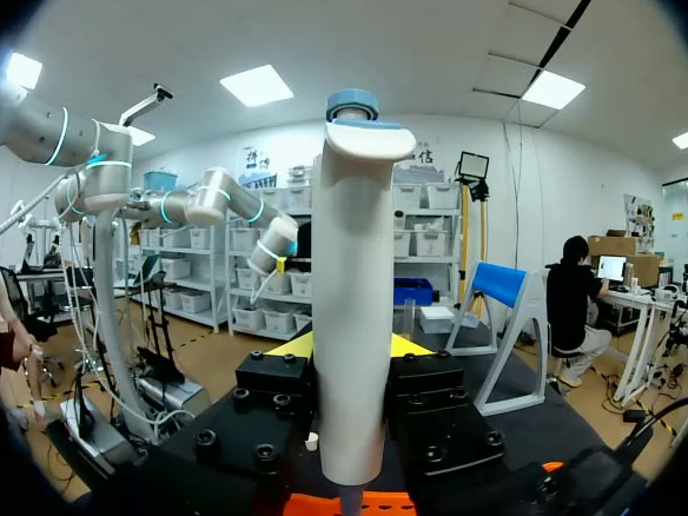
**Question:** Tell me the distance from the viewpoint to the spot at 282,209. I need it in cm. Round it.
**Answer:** 238

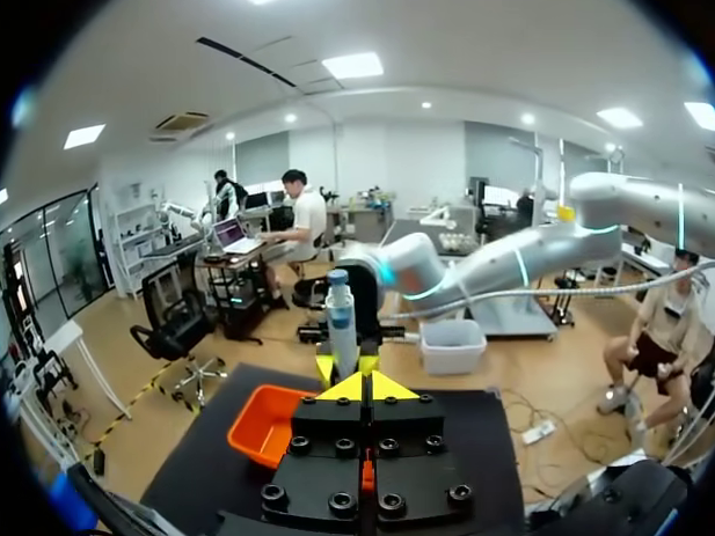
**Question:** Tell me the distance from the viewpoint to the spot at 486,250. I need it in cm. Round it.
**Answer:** 41

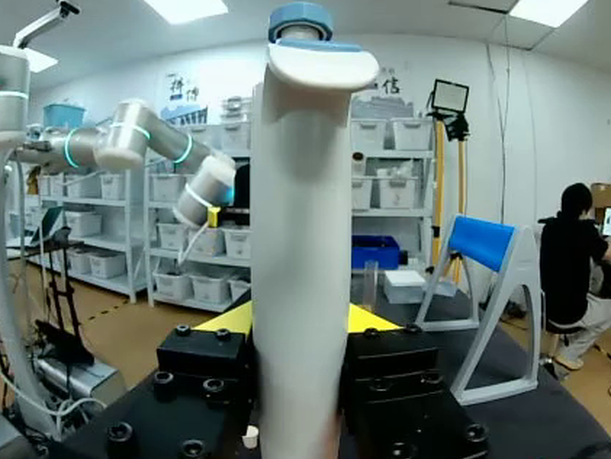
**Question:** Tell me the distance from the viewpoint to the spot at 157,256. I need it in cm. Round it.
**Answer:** 274

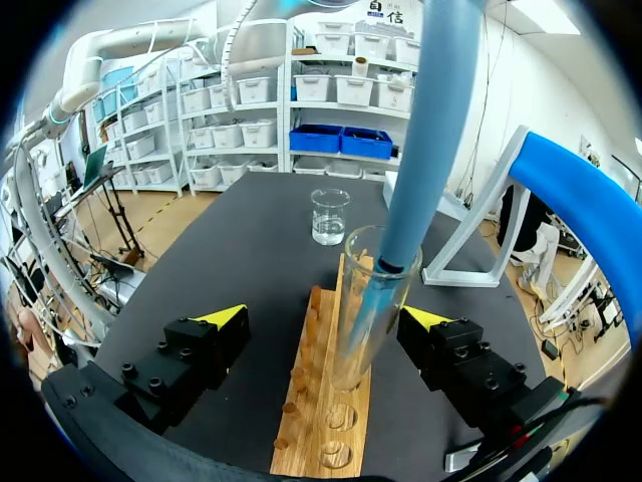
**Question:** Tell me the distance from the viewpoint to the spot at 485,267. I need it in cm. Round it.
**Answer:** 33

